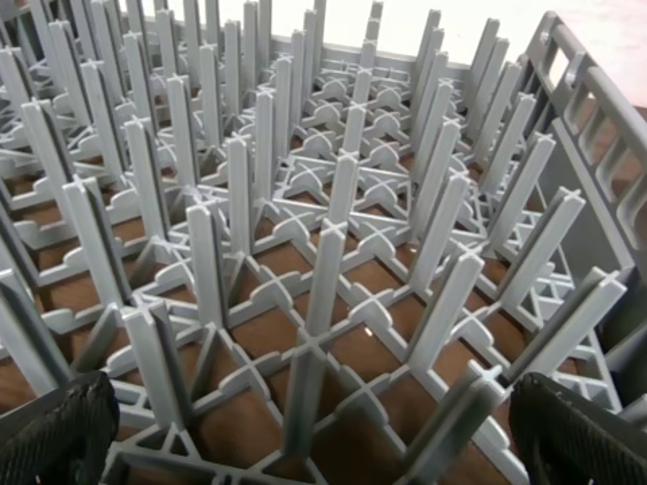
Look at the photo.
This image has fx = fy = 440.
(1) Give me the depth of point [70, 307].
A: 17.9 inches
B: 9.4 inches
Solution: B: 9.4 inches
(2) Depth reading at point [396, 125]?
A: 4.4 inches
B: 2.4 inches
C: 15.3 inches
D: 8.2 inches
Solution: C: 15.3 inches
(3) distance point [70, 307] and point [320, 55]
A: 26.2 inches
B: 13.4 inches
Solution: B: 13.4 inches
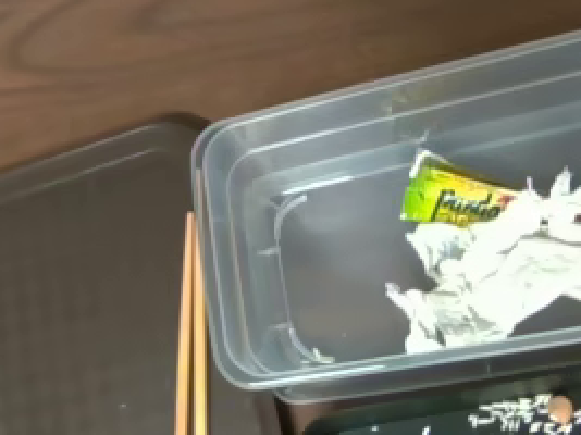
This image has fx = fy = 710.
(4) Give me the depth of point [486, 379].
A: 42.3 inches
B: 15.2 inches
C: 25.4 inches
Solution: B: 15.2 inches
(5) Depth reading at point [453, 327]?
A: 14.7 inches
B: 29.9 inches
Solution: A: 14.7 inches
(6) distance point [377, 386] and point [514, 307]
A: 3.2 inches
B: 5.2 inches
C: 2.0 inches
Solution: A: 3.2 inches
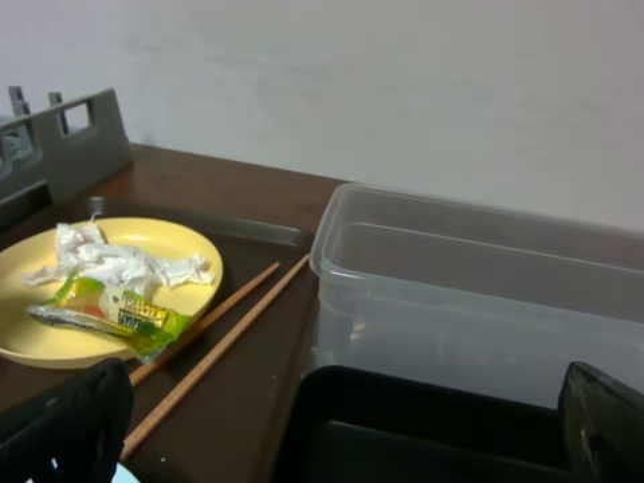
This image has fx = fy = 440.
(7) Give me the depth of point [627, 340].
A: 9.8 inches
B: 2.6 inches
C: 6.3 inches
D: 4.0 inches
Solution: A: 9.8 inches
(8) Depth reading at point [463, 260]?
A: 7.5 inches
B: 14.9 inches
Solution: B: 14.9 inches
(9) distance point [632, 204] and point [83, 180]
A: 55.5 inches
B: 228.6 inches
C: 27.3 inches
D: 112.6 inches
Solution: C: 27.3 inches
